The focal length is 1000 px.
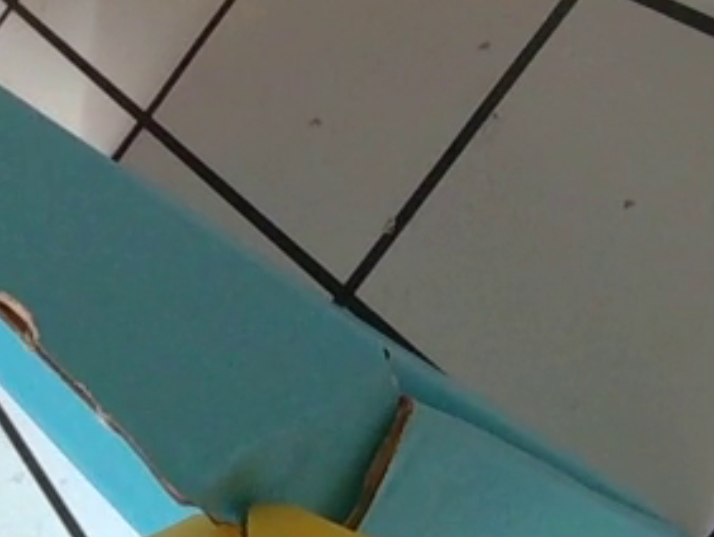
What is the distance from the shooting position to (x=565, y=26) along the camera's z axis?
0.250 metres

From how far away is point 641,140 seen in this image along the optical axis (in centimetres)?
23.2

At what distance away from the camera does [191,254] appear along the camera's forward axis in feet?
0.365

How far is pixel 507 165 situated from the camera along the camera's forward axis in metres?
0.246

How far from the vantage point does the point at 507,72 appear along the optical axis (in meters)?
0.254

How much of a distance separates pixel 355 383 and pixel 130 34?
0.259 metres

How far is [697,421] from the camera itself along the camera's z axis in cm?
21.1

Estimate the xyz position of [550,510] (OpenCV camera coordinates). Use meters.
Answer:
(0.025, 0.032, 0.140)

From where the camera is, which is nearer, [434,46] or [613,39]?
[613,39]

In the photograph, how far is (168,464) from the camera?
0.284 ft

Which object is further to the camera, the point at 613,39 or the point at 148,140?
the point at 148,140

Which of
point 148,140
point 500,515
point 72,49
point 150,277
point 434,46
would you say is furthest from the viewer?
point 72,49

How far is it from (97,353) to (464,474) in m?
0.044

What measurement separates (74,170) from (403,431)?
5.5cm

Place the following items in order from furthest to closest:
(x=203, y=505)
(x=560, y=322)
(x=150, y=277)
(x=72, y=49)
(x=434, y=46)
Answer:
(x=72, y=49) > (x=434, y=46) > (x=560, y=322) > (x=150, y=277) > (x=203, y=505)

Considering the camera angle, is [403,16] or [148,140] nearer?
[403,16]

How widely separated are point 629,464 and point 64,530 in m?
0.156

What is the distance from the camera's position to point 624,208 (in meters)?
0.230

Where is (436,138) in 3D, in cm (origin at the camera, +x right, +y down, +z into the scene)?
(2.0, -3.3, 25.8)

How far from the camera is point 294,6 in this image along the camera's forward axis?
0.295 meters

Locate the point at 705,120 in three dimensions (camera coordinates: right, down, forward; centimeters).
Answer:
(7.5, -3.3, 22.7)
